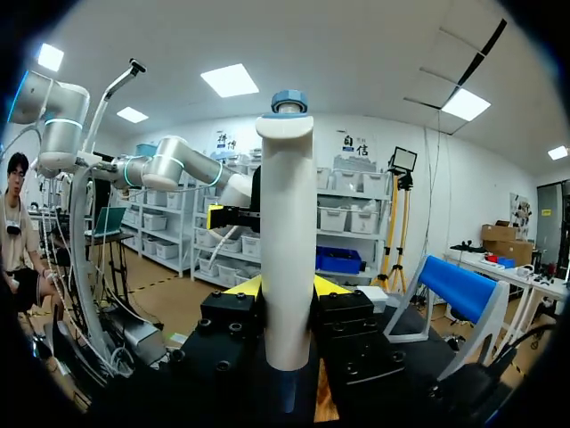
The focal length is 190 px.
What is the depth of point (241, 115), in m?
2.817
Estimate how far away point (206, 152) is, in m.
2.901
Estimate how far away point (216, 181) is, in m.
0.691
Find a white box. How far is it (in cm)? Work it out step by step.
Position in the image: (333, 218)
Endpoints: (331, 230), (333, 208)
Size in the image = √((333 - 331)² + (230 - 208)²) = 22 px
True size ≈ 22.5 cm
Distance from the camera = focal length × true size / size in the image = 190 × 22.5 / 22 = 194.3 cm
